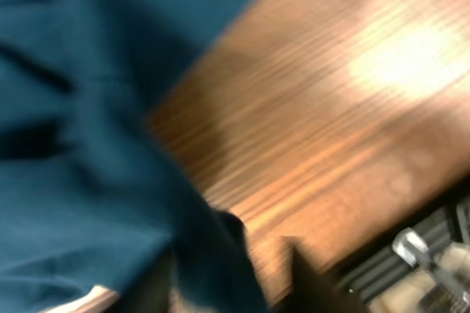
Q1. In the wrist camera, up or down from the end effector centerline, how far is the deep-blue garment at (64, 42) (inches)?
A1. up by 1.7

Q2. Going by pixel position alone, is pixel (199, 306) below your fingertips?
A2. yes

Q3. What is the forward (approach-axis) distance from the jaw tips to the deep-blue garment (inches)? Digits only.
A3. 4.6

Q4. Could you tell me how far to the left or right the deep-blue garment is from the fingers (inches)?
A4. left by 3.9

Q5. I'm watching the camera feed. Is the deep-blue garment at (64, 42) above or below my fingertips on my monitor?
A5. above

